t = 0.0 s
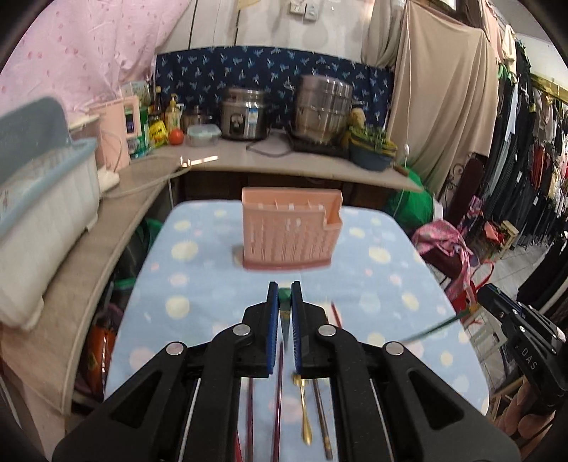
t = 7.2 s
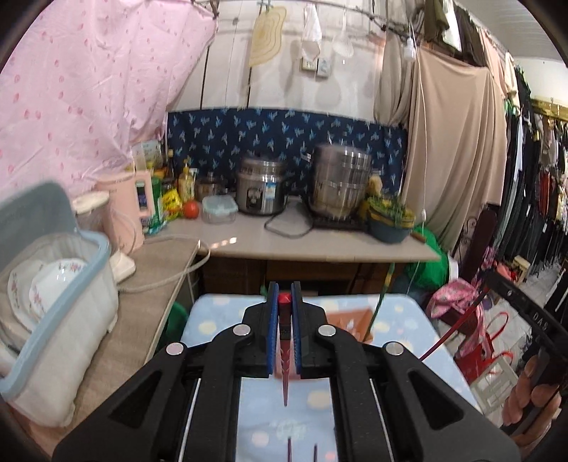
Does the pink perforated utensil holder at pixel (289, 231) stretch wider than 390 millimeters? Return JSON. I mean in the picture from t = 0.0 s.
{"value": false}
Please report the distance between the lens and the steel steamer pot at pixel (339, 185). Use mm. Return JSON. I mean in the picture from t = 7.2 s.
{"value_mm": 892}
